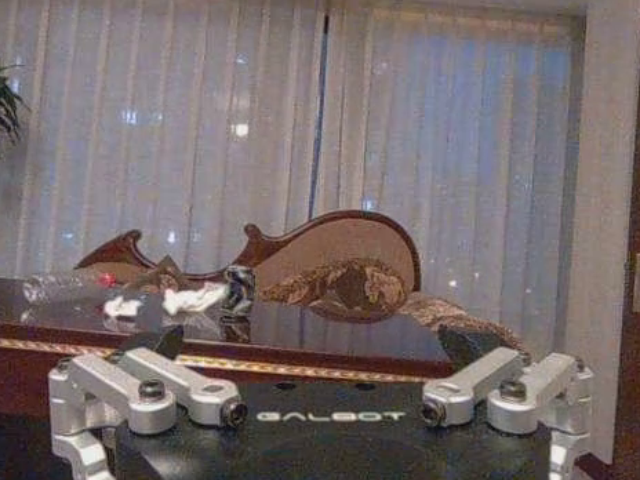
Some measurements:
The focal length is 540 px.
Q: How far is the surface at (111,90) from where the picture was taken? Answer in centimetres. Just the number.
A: 312.2
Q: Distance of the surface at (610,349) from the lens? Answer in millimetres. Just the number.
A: 2452
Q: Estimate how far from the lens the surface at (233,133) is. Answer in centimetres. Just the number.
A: 317.5
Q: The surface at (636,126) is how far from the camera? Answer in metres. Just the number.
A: 2.356
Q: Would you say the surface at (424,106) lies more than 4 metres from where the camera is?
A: No.
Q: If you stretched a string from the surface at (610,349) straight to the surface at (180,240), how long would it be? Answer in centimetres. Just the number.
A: 227.8
